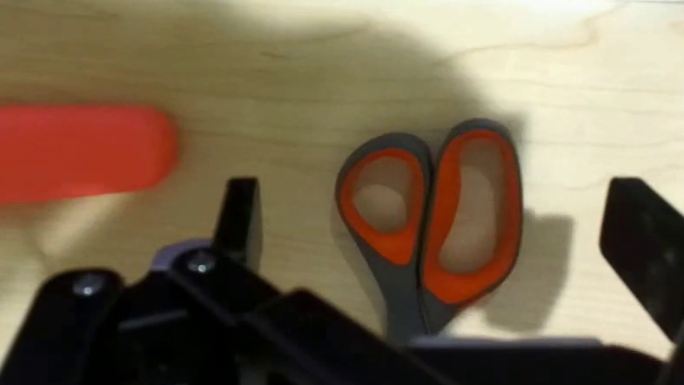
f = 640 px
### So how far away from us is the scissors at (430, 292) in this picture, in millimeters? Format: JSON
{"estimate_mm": 258}

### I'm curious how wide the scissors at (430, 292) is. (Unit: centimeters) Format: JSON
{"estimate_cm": 6.8}

